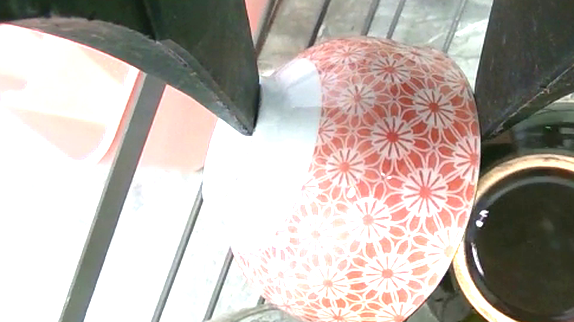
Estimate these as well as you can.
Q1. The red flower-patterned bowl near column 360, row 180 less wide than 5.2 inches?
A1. yes

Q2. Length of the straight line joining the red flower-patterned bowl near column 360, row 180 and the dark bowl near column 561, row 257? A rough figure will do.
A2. 2 inches

